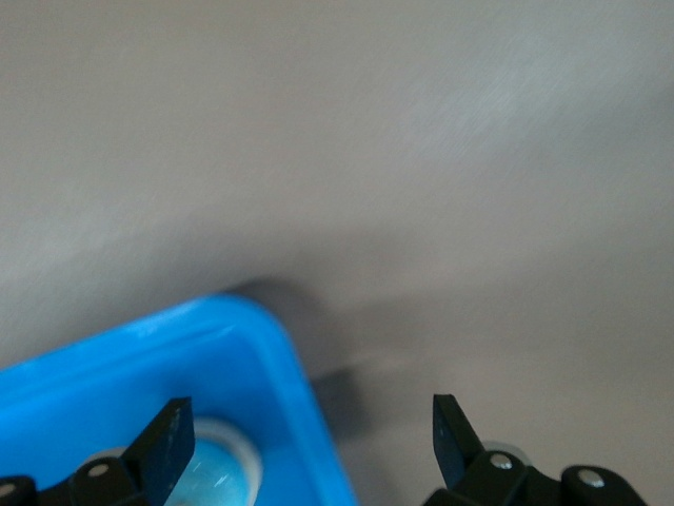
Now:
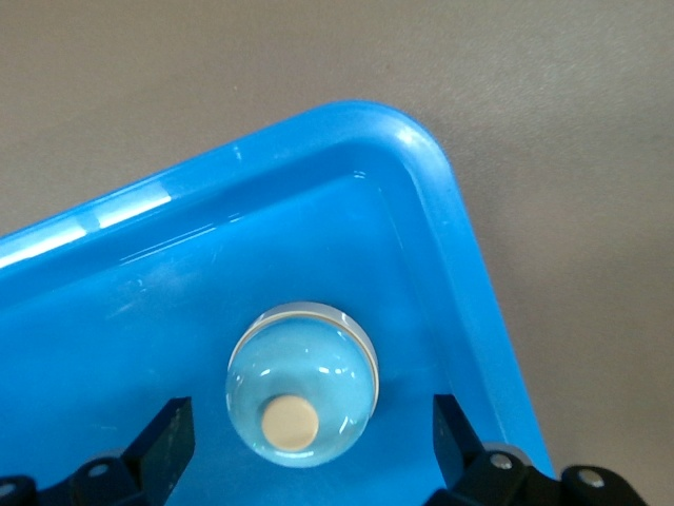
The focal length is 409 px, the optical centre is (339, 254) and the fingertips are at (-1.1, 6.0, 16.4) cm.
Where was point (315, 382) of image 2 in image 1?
[192, 497]
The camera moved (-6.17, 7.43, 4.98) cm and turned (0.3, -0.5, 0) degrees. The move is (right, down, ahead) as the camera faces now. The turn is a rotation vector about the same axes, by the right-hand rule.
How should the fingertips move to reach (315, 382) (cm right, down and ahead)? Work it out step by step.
In image 1: (192, 497)
Lens distortion: small
Without the rotation = (192, 497) rotated by (-0.3, 0.5, 0) degrees = (196, 499)
Disparity in x = 196 - 315 = -119 px
Pixels from centre = 196 - 339 = -143 px
Depth = (focal length × move right - pixels from centre × move ahead) / disparity = (409 × (-6.17) - (-143) × 4.98) / (-119) = (-2523.53 - (-712.14)) / (-119) = -1811.39 / (-119) = 15.2 cm
Right of the camera = (x - centre x) × depth / focal length = (315 - 339) × 15.2 / 409 = -0.9 cm
Down from the camera = (y - centre y) × depth / focal length = (382 - 254) × 15.2 / 409 = 4.8 cm
Offset = (right, down, depth) - fingertips = (-0.9, 4.8, 15.2) - (-1.1, 6.0, 16.4) = (0.2, -1.2, -1.2) cm
Would closing now pinch that exact spot? maybe
